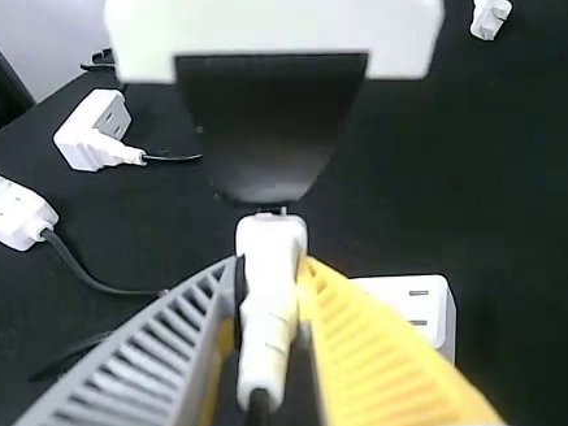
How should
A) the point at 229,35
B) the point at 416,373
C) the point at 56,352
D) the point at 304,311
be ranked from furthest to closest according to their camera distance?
1. the point at 56,352
2. the point at 304,311
3. the point at 416,373
4. the point at 229,35

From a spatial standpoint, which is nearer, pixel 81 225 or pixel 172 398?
pixel 172 398

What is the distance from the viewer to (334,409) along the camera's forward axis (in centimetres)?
9.1

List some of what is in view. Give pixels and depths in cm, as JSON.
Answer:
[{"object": "plug", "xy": [268, 307], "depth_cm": 11.5}]

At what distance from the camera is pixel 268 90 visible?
0.257 feet

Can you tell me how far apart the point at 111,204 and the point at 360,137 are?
0.144 m

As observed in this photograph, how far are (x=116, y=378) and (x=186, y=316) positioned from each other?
0.019 meters

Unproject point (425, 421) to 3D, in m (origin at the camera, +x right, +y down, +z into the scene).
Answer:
(0.020, 0.029, 0.086)

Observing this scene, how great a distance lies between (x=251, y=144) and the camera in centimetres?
9.2

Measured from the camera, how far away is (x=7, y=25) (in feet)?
4.436

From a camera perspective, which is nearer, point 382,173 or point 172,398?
point 172,398

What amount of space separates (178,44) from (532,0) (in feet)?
1.110

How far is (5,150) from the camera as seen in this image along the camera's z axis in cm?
40.7

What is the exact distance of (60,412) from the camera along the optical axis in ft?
0.279

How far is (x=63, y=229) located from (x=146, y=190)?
0.166 feet

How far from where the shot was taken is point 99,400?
0.087m

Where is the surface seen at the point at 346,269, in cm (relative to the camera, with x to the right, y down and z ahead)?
(2.7, 2.4, 25.8)

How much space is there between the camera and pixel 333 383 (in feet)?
0.315
